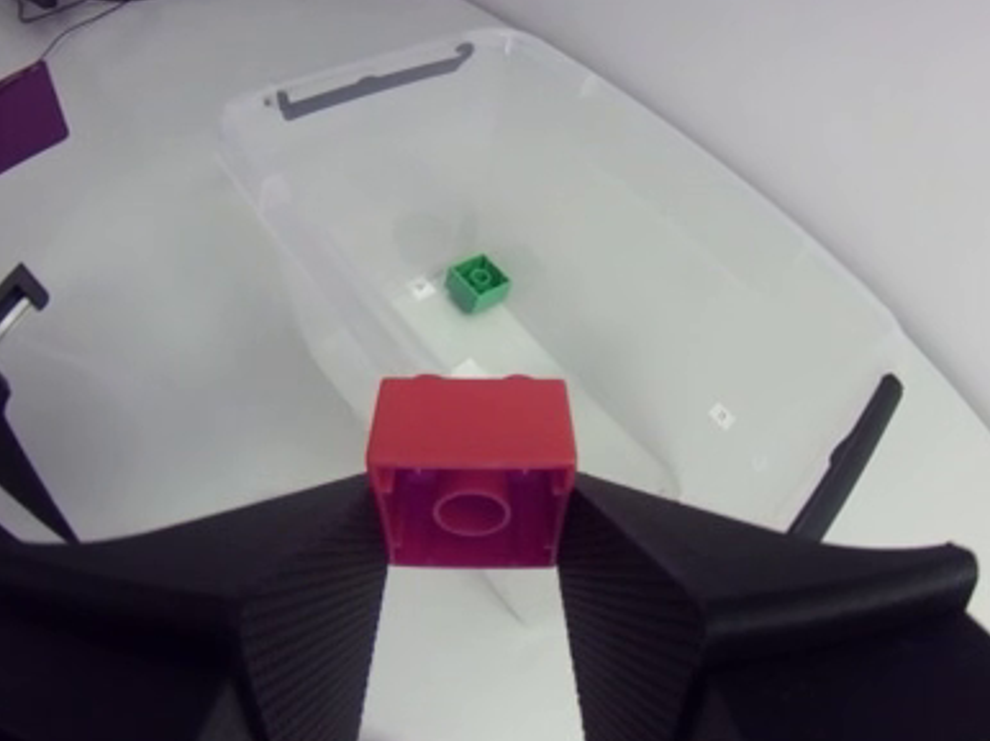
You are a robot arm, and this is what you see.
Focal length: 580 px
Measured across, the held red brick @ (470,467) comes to 3.4 cm.
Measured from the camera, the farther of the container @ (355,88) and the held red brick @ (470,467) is the container.
